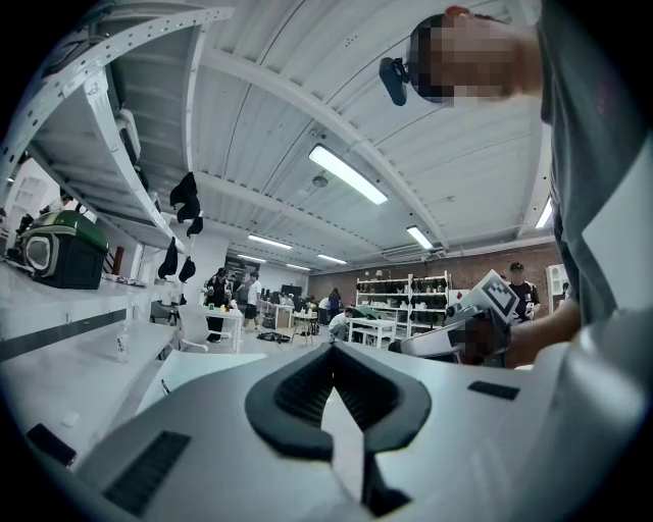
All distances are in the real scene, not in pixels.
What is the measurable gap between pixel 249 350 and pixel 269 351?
38.9cm

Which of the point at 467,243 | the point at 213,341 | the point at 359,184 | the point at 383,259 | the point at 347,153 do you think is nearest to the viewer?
the point at 347,153

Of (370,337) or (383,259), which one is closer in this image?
(370,337)

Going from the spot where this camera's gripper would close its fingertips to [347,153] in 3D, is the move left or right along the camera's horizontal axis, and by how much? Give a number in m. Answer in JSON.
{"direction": "right", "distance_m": 0.192}

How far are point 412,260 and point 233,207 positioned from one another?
5.013 meters

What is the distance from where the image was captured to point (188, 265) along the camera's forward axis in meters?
1.330

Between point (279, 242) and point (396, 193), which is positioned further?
point (279, 242)

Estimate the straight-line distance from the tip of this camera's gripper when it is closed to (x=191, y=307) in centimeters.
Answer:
199.1

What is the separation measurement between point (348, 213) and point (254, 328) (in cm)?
406.8

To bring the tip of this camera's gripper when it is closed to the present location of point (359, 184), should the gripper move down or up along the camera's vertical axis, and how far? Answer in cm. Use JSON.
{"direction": "up", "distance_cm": 101.3}

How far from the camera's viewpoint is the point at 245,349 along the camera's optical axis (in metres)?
2.485

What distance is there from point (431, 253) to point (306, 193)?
3.596 meters

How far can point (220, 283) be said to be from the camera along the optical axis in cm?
245.2

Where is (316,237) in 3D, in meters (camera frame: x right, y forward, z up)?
(-0.364, 4.331, 0.753)

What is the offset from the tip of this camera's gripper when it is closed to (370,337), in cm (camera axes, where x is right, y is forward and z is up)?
(100.1, 337.4, -177.7)

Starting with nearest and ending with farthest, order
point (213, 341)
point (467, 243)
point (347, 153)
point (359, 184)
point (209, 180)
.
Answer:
1. point (347, 153)
2. point (359, 184)
3. point (209, 180)
4. point (213, 341)
5. point (467, 243)

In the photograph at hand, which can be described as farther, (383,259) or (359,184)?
(383,259)

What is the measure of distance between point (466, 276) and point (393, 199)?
9.732 feet

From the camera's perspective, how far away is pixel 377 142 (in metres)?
1.452

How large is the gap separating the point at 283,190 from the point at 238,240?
119.90 inches

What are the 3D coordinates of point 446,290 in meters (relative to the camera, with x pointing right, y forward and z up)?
(2.796, 3.148, -0.641)

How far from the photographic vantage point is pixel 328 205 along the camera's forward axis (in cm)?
285.0

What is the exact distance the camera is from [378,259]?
16.129 feet

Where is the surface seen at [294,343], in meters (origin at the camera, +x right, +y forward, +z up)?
(-0.830, 3.345, -1.884)

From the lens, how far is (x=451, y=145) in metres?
1.224

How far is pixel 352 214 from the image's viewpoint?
308.2 centimetres

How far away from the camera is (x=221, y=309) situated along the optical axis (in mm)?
2110
